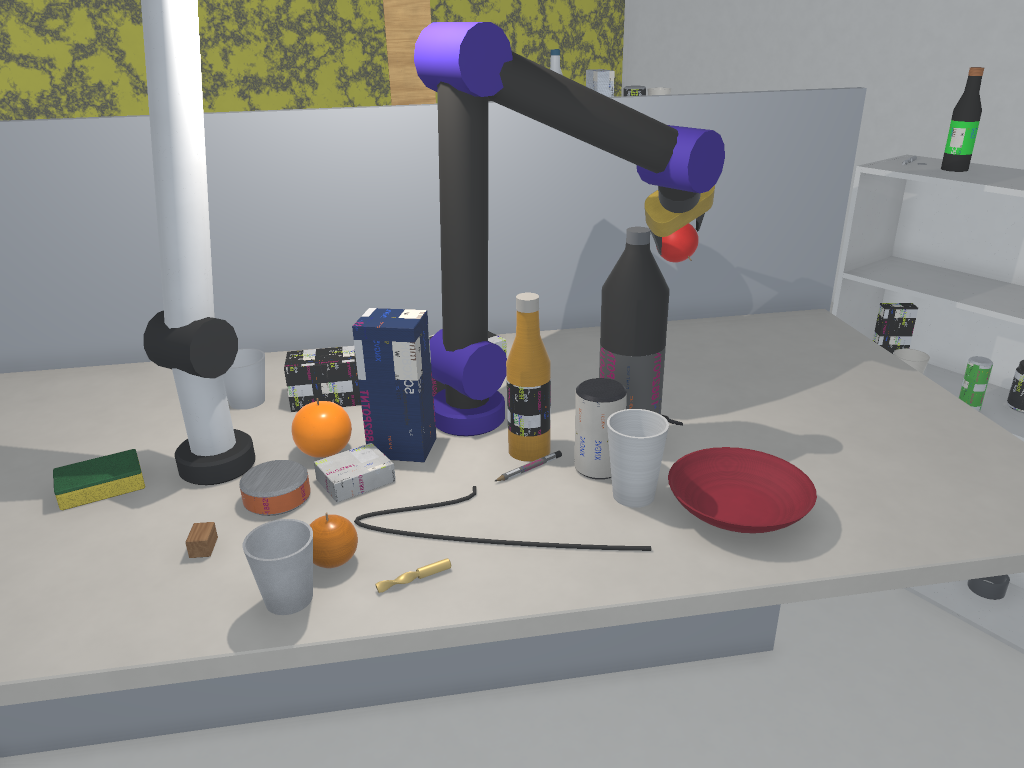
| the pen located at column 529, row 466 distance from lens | 42 inches |
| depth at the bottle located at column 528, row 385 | 41 inches |
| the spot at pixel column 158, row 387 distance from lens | 52 inches |
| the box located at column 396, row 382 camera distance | 41 inches |
